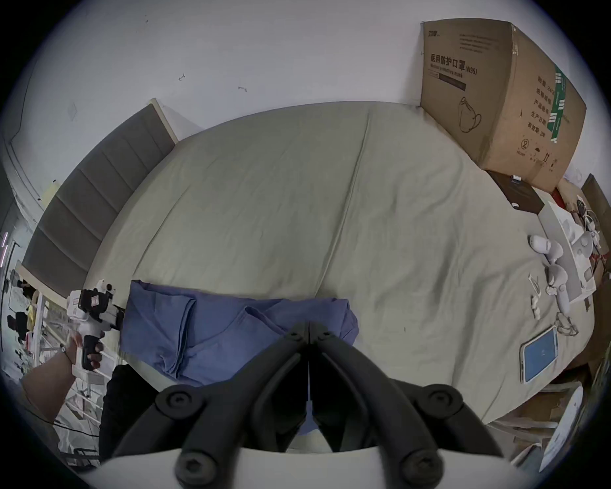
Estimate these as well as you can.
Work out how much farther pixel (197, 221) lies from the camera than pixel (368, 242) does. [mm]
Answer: Approximately 107 millimeters.
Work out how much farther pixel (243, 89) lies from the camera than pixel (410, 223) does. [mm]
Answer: Approximately 446 millimeters.
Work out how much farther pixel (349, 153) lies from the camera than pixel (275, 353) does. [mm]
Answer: Approximately 373 millimeters.
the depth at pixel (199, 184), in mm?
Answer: Approximately 500 millimeters.
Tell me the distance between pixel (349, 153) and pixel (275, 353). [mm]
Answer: Approximately 486 millimeters.
